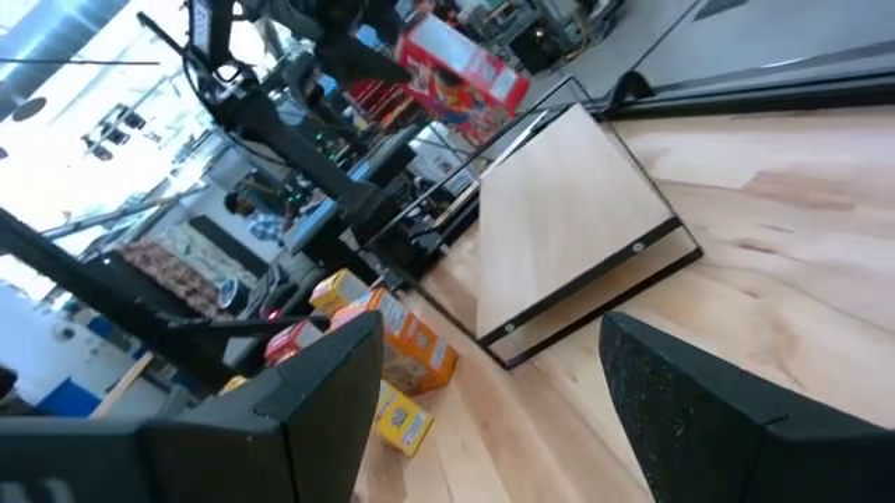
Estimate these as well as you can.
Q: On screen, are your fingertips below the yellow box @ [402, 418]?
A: no
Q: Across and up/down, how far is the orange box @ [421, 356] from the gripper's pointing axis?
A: left: 45mm; down: 213mm
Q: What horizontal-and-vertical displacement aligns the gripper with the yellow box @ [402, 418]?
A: left: 61mm; down: 247mm
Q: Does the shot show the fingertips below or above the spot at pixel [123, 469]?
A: above
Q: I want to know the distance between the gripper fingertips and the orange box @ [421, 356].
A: roughly 381mm
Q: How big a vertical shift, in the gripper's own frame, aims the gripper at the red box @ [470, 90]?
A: up: 51mm
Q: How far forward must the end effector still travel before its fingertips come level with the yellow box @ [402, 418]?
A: roughly 258mm
